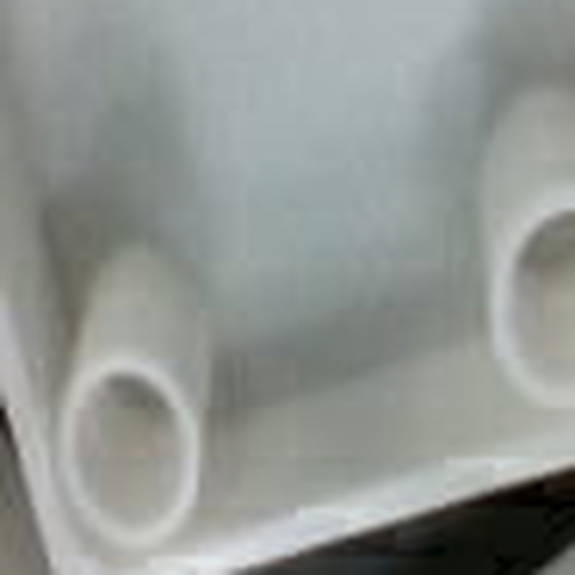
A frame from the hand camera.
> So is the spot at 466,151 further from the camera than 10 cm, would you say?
yes
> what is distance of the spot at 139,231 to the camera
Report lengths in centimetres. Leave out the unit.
24.1
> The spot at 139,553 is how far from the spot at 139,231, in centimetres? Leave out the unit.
4.4
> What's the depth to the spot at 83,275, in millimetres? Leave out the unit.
246
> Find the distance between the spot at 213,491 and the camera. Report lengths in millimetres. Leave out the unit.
245
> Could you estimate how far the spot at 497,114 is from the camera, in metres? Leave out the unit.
0.226
